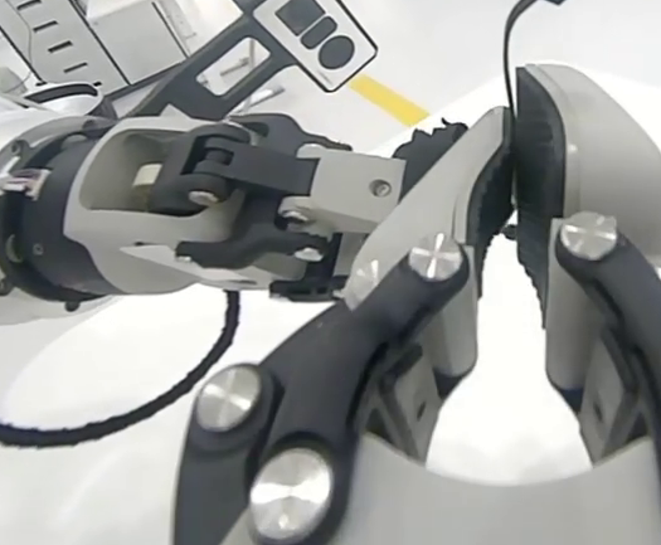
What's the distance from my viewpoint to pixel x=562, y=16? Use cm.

About 215.0 centimeters

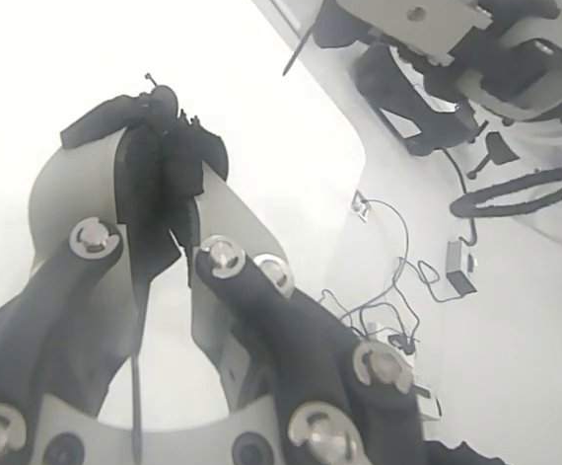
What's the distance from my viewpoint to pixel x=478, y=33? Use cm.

About 16.7 centimeters

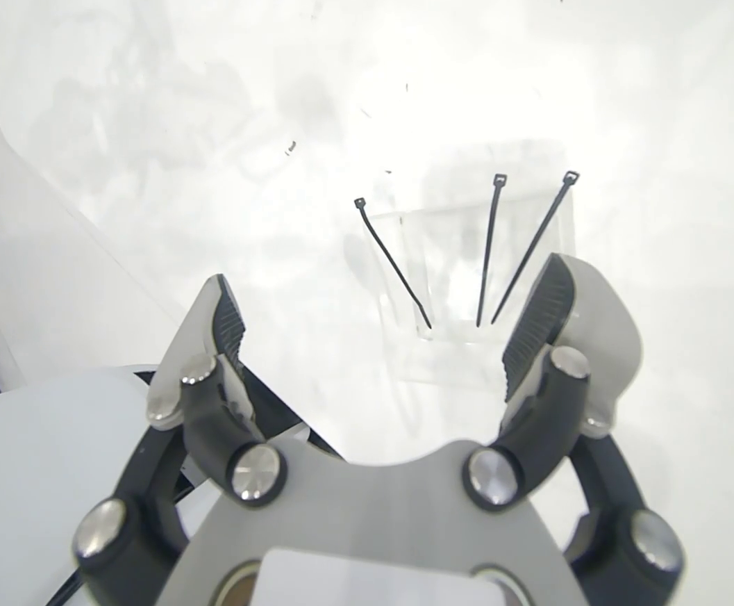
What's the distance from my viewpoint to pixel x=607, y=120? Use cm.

About 12.4 centimeters

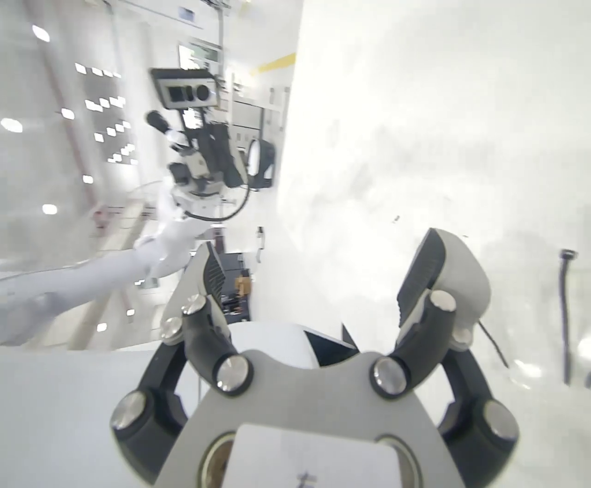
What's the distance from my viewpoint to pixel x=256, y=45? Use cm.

About 344.6 centimeters

